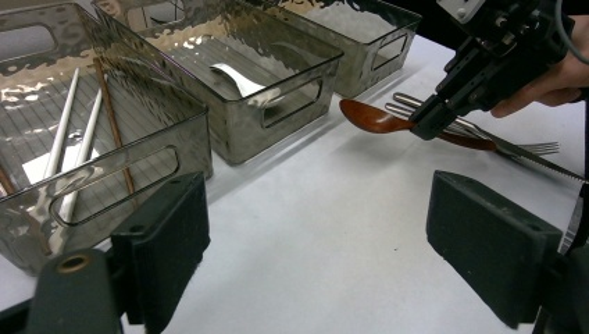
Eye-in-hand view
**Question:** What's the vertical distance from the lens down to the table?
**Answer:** 22.0 cm

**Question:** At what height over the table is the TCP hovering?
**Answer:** 13.3 cm

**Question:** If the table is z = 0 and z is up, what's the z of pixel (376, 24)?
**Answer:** 4.4 cm

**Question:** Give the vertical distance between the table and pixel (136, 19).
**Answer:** 4.5 cm

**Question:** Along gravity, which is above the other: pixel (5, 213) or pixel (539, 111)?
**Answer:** pixel (5, 213)

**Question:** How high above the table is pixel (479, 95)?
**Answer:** 9.5 cm

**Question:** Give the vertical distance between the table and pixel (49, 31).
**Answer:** 5.1 cm

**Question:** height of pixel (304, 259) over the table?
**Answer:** 0.0 cm

